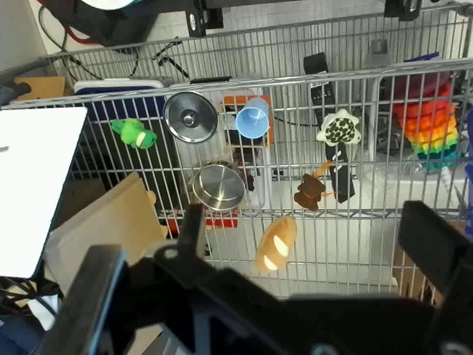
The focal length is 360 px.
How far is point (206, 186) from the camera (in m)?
0.65
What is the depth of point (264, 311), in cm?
8.0
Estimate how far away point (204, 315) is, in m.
0.10
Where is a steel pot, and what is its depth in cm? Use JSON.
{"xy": [219, 188], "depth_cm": 64.4}
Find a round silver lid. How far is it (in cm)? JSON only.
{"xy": [191, 117], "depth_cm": 59.4}
